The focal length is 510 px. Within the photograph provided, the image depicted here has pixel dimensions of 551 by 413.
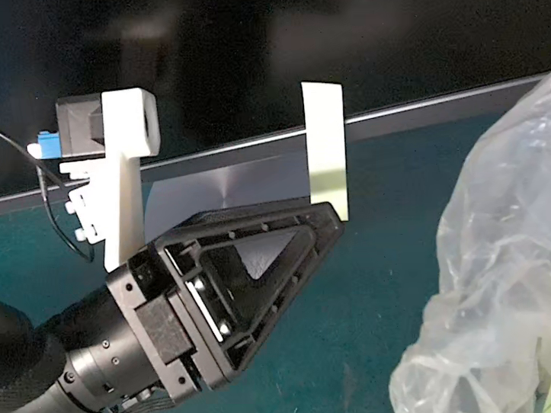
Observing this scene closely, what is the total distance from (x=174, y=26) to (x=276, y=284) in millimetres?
125

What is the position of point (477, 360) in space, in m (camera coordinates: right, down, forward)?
(0.053, 0.039, 0.145)

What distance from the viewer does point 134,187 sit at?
248 mm

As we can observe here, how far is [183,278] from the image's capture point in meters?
0.221

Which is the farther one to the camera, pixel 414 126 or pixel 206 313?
pixel 414 126

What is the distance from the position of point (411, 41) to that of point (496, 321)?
143mm

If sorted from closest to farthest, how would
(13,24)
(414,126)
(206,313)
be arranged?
1. (206,313)
2. (13,24)
3. (414,126)

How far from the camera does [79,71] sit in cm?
27.0

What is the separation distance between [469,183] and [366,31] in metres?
0.100

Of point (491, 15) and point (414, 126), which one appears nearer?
point (491, 15)

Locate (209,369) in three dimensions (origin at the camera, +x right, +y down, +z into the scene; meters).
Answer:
(-0.031, 0.068, 0.223)

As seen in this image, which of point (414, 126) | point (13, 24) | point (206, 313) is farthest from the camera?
point (414, 126)

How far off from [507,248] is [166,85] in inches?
7.32

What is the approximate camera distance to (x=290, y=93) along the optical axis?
276mm

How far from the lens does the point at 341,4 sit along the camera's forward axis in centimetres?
23.8

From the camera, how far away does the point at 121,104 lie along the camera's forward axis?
0.244 metres

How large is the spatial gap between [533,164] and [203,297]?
132 mm

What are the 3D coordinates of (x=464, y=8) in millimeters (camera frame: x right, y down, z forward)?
(78, -78, 238)

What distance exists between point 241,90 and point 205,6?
48 millimetres

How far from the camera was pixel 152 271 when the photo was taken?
231 mm

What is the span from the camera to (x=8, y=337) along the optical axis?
21.2cm

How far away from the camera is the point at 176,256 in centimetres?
22.4
